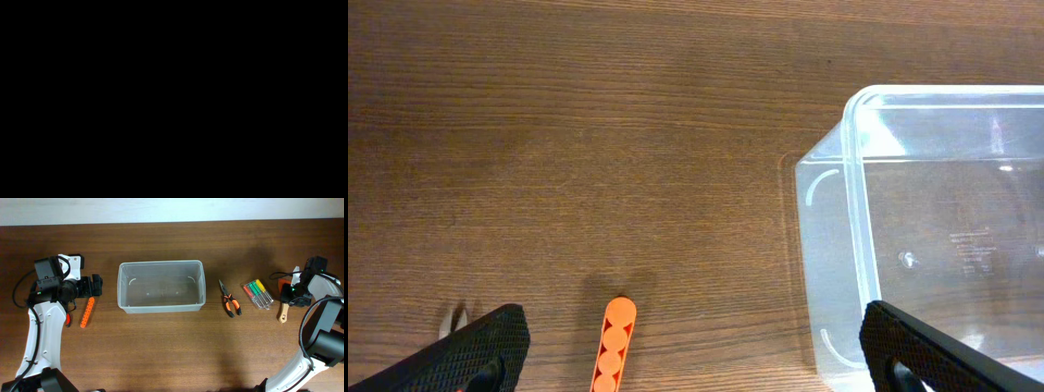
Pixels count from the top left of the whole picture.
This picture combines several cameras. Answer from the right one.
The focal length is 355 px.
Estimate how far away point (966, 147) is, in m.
0.277
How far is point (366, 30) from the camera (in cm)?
26.3
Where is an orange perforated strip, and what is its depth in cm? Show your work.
Pixel: (614, 347)
Opposite edges: (601, 342), (628, 347)
Apparent size = √((628 - 601)² + (347 - 342)²) = 27 px
Actual size ≈ 1.7 cm
Distance = focal length · actual size / apparent size = 355 · 1.7 / 27 = 22.4 cm
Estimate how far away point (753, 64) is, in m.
0.294
